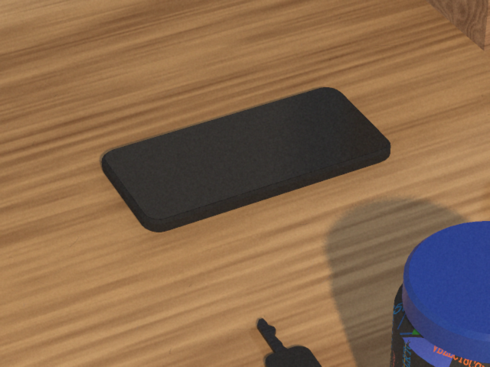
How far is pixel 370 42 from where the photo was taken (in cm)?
93.6

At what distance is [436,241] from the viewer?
64.0 cm

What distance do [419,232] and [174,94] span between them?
0.18 meters

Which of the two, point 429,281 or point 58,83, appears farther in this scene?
point 58,83

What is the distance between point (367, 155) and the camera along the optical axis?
835mm

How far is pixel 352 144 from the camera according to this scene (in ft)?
2.76

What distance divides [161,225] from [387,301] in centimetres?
12.1

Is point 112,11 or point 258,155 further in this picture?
point 112,11

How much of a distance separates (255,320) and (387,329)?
2.41 inches

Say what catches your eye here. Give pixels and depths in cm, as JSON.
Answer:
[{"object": "phone", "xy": [243, 158], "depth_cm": 83.3}]

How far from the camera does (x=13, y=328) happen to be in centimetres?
74.4

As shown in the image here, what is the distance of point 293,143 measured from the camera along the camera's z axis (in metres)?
0.84

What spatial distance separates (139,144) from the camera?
2.768ft

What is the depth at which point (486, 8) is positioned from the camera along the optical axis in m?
0.91

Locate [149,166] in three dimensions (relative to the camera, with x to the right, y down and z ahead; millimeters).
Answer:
(-49, -9, 829)

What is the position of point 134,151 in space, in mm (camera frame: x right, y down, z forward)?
(-58, -17, 839)

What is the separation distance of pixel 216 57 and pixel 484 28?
155 mm
